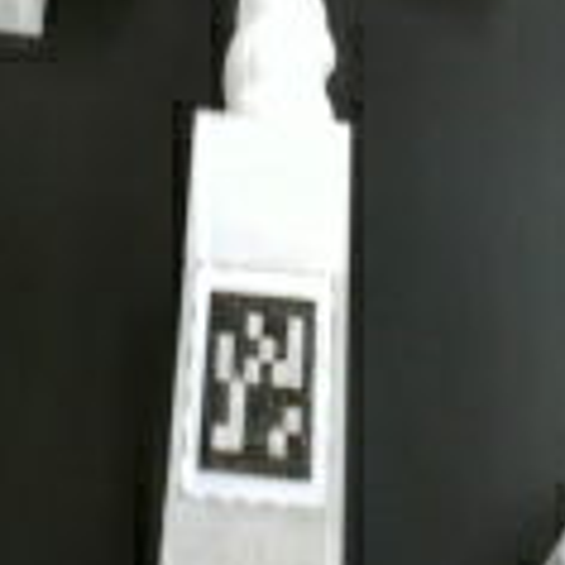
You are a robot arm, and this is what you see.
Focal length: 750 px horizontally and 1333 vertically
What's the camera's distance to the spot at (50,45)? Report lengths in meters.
Approximately 0.190 meters

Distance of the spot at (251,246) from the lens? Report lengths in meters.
Approximately 0.139 meters

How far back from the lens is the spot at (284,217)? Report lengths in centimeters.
Approximately 14.0 centimeters

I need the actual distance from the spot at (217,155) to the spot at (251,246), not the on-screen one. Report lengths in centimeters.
Approximately 1.3 centimeters

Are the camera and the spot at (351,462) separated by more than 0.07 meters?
Yep

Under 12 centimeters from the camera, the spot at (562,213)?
Nope

